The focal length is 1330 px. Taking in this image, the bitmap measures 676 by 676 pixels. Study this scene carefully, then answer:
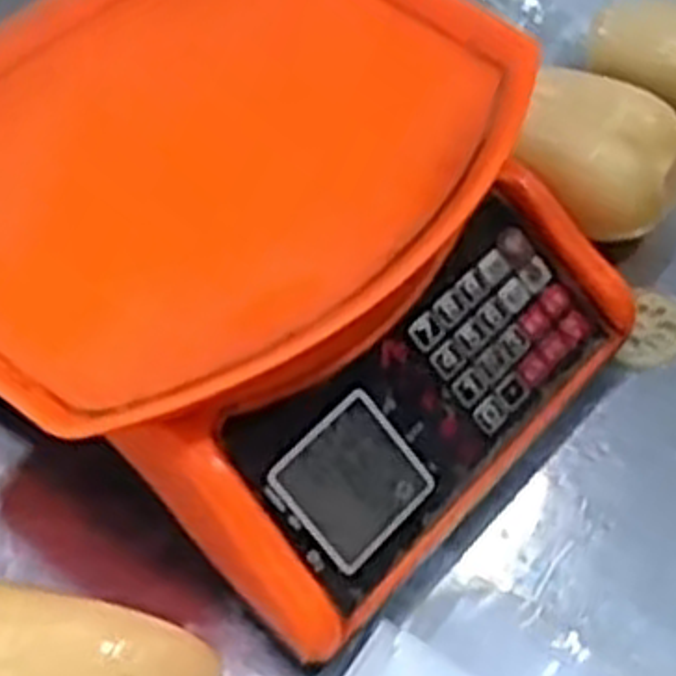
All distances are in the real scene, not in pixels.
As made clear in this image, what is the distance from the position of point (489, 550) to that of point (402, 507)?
5.0 cm

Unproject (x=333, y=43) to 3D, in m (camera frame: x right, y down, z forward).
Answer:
(-0.001, -0.134, 0.623)

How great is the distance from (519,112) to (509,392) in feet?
0.408

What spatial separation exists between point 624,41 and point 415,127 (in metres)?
0.193

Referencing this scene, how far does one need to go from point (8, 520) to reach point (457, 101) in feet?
0.895

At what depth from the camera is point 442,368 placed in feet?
1.901

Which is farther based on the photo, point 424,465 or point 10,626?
point 424,465

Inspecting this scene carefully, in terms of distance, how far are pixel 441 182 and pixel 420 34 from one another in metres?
0.085

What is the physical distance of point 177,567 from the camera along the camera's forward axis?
61.4cm

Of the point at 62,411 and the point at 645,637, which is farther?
the point at 645,637

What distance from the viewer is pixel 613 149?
650 mm

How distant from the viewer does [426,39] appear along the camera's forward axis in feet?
2.029

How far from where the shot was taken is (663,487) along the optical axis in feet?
1.987

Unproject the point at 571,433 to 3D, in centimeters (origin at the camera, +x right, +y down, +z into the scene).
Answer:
(11.0, 4.5, 61.9)

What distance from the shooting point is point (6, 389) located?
0.501 metres

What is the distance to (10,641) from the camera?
0.486 metres

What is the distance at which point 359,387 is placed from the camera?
55.9 centimetres

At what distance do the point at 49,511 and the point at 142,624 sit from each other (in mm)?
120

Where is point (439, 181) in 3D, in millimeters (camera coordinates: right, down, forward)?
(44, -68, 578)

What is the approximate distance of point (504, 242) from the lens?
607 mm

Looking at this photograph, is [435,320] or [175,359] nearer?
[175,359]
